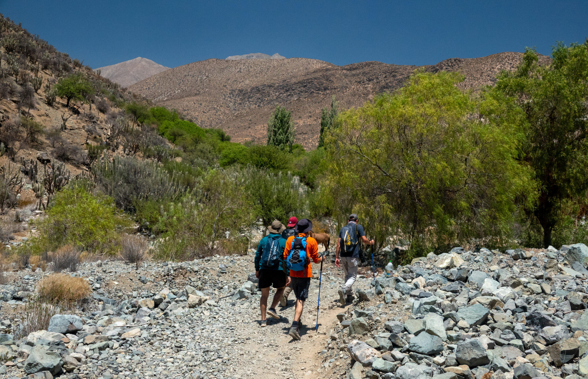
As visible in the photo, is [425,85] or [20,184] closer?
[425,85]

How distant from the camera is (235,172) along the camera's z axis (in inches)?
786

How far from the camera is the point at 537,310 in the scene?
471 centimetres

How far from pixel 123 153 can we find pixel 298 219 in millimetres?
16085

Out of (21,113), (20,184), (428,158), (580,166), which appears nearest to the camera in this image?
(428,158)

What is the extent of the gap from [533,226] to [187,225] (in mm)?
14289

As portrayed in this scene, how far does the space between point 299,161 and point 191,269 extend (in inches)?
962

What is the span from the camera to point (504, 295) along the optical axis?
5562 mm

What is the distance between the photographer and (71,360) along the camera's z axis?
183 inches

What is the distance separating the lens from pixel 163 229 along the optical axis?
14.8 meters

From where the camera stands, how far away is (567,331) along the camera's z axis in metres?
4.20

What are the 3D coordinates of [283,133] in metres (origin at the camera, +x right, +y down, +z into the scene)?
(-1.18, -6.32, 41.50)

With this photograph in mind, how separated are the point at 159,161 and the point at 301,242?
79.5 ft

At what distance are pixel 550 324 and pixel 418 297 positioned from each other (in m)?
1.92

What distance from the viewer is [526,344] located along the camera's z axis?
420 cm

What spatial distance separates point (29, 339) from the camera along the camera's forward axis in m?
5.01

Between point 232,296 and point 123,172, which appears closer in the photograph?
point 232,296

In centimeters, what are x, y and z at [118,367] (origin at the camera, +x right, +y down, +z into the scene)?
(-235, 239, 493)

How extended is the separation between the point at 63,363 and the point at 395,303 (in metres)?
4.77

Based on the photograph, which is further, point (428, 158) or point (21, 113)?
point (21, 113)

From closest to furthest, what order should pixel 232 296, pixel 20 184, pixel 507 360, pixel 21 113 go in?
pixel 507 360, pixel 232 296, pixel 20 184, pixel 21 113

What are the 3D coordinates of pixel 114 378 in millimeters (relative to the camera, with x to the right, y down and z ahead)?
(-2285, 2406, 4672)

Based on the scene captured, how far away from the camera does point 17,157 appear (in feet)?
68.0
